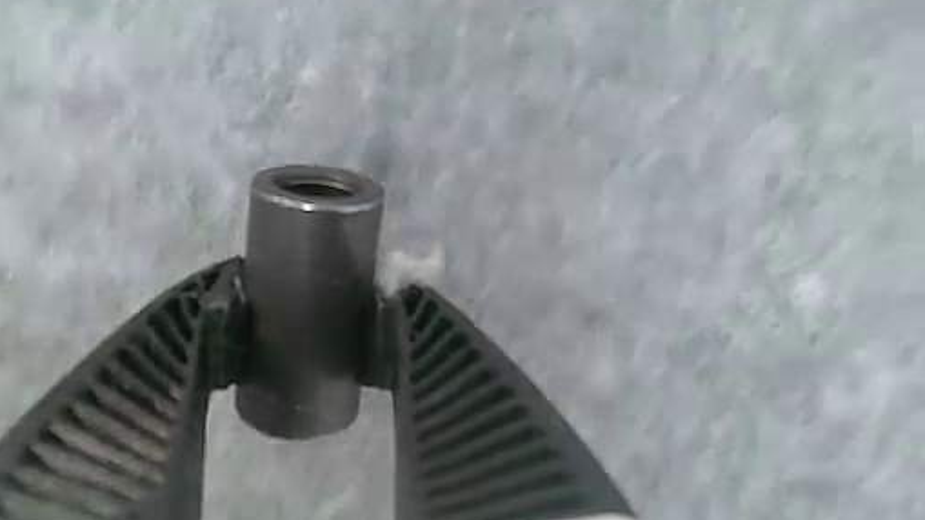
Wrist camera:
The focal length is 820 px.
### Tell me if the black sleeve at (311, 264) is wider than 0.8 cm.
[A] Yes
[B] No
[A]

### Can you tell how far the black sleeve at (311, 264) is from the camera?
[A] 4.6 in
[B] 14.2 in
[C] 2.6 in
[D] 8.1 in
[A]

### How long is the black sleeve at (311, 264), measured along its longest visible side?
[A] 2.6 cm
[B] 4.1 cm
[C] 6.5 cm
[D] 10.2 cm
[B]

